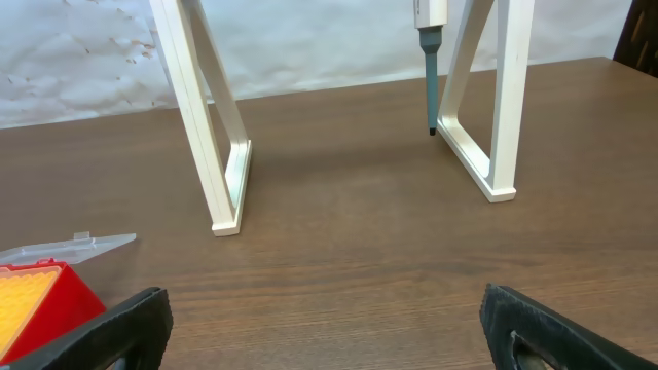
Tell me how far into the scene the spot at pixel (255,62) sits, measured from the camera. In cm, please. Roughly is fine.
58 cm
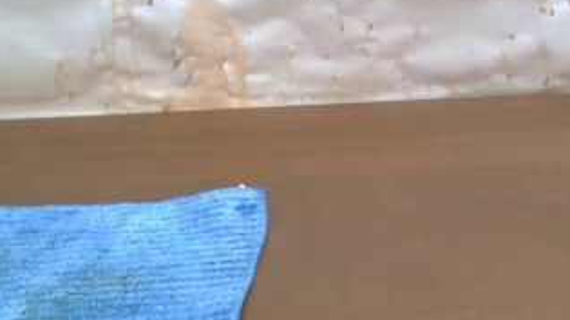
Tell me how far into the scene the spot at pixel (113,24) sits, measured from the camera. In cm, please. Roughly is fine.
61 cm
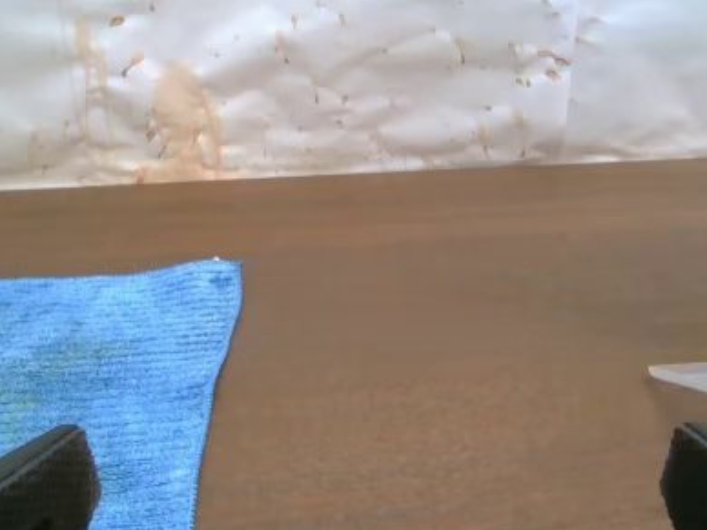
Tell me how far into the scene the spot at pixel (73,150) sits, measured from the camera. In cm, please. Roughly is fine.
60 cm
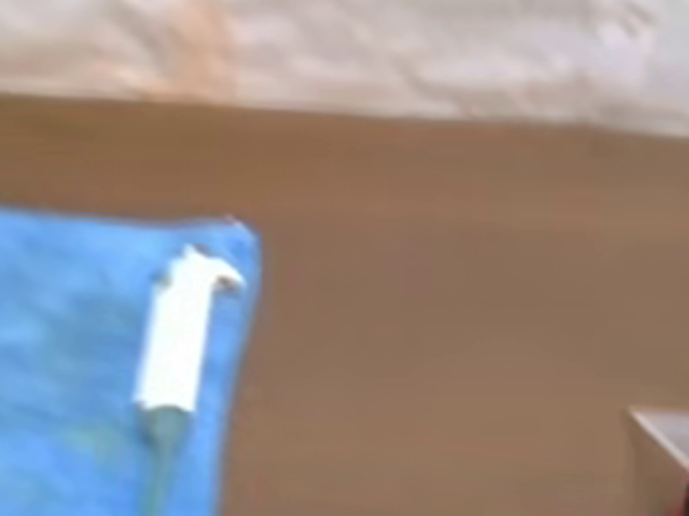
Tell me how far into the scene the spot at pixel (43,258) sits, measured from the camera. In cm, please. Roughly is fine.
61 cm
